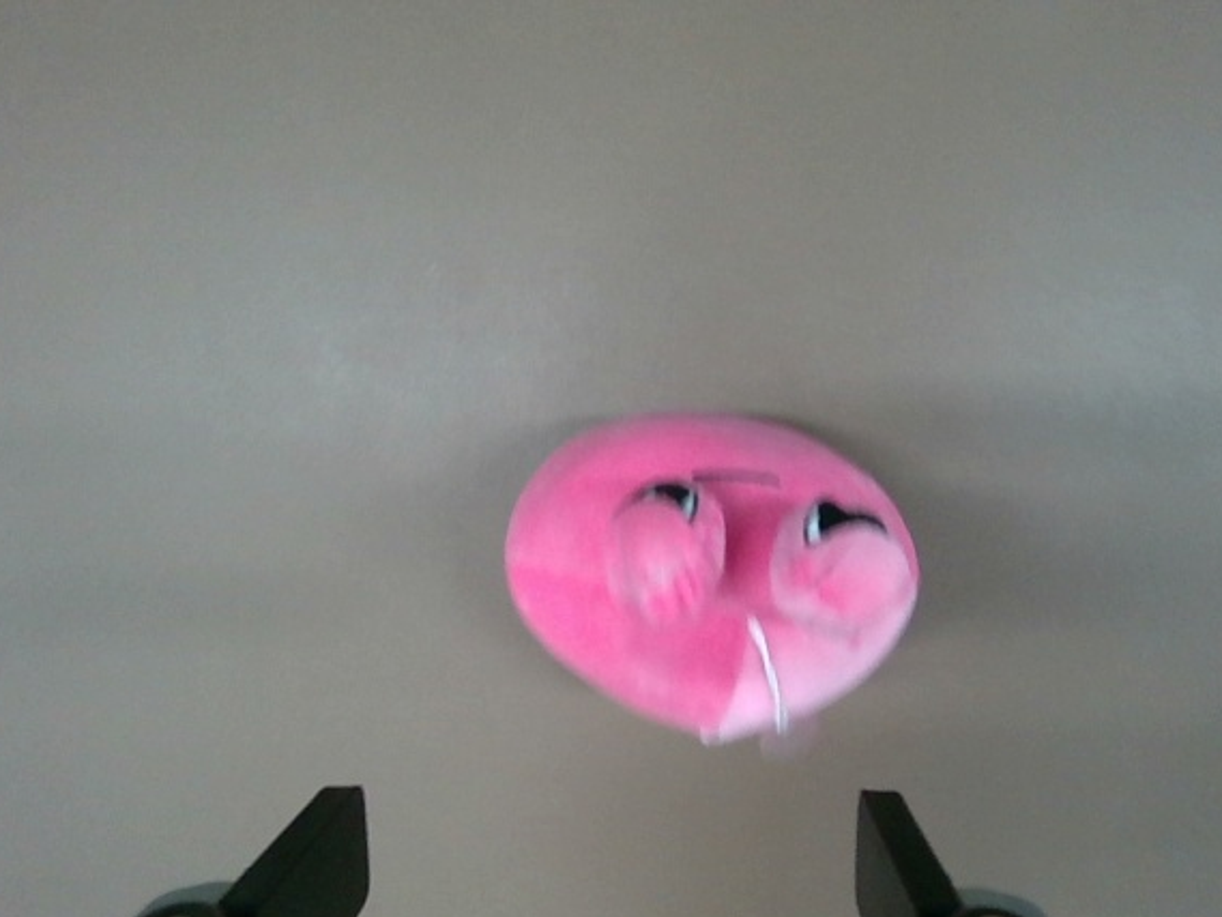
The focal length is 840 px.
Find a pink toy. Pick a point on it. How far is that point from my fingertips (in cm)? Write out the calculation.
Where the fingertips would meet: at (611, 839), depth: about 16.4 cm
Pink toy: at (707, 563), depth: about 28.3 cm
Ahead = object depth - fingertip depth = 28.3 - 16.4 = 11.9 cm
Right of the fingertips: about 2.5 cm
Down from the fingertips: about -4.9 cm
Total distance = sqrt(ahead^2 + right^2 + down^2) = sqrt(11.9^2 + 2.5^2 + (-4.9)^2) = 13.1 cm
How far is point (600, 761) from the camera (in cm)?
48.9
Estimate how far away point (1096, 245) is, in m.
0.43
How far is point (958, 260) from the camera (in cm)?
43.7
